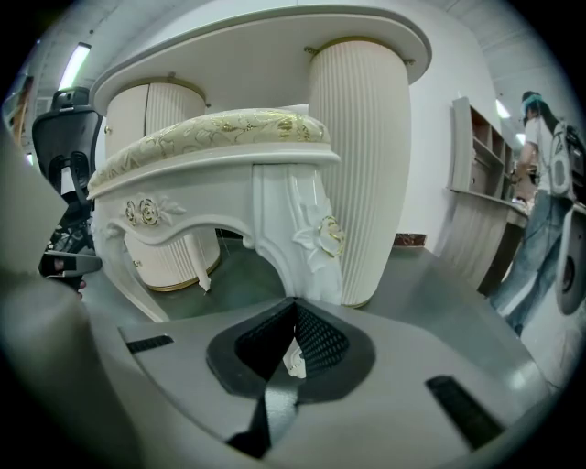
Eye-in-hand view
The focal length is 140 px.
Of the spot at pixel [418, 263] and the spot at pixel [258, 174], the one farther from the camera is the spot at pixel [418, 263].
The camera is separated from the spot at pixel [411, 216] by 76.7 centimetres.
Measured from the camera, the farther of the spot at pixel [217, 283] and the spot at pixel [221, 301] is the spot at pixel [217, 283].
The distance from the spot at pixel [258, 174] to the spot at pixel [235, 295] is 46.7 centimetres.
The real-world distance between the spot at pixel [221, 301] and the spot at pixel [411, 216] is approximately 115.5 centimetres.
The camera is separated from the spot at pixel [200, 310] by 36.7 centimetres.
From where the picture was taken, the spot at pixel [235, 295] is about 43.9 centimetres away.
